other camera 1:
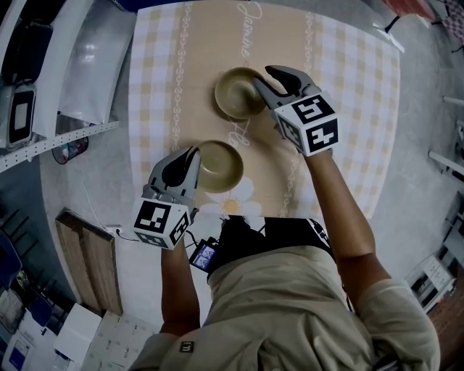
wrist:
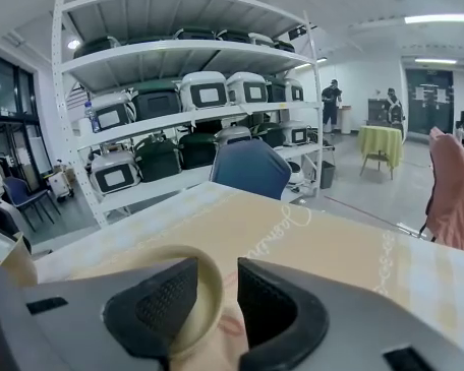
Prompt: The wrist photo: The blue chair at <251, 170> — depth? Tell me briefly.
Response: Roughly 80.2 cm.

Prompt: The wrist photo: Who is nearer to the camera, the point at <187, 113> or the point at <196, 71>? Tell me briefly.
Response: The nearer one is the point at <187, 113>.

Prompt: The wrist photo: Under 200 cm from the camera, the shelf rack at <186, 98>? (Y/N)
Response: Y

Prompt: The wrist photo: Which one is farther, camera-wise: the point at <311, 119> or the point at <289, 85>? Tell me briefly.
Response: The more distant is the point at <311, 119>.

